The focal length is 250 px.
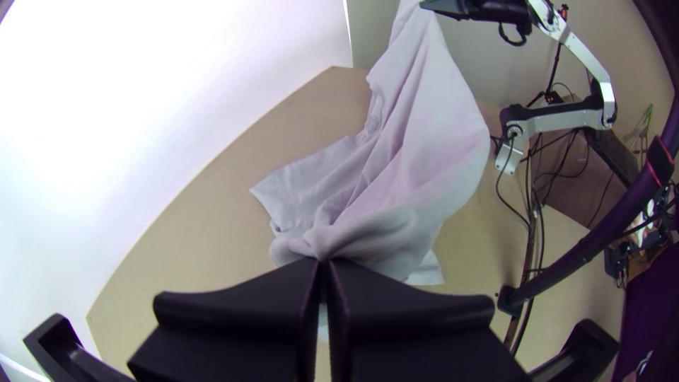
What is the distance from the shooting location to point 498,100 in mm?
1510

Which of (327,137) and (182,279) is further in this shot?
(327,137)

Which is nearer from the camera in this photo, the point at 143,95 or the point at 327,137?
the point at 143,95

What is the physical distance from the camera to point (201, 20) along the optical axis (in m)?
0.43

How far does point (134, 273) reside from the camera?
41.9 centimetres

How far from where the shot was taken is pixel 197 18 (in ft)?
1.37

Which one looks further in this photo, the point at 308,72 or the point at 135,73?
the point at 308,72

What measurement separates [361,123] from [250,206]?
35.2 centimetres

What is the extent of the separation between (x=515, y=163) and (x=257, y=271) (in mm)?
595

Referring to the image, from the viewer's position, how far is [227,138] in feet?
2.17

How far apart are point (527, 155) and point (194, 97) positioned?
0.87 metres

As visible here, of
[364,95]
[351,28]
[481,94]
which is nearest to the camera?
[364,95]

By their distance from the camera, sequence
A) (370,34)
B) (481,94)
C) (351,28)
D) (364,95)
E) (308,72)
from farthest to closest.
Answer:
(481,94) > (370,34) > (351,28) > (308,72) > (364,95)

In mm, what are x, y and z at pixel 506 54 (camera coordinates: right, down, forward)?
(1354, -1035, 1201)

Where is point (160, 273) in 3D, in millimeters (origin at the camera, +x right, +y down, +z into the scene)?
(-349, 169, 415)

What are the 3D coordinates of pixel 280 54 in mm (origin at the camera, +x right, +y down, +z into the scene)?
(-144, -462, 703)

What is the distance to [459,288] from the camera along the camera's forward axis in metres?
0.33

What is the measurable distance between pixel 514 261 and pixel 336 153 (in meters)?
0.44

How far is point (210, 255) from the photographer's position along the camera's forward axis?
0.43 metres

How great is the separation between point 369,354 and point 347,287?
25mm

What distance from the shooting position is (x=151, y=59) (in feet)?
1.23

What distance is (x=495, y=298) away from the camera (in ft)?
0.99

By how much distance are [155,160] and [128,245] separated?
0.756ft
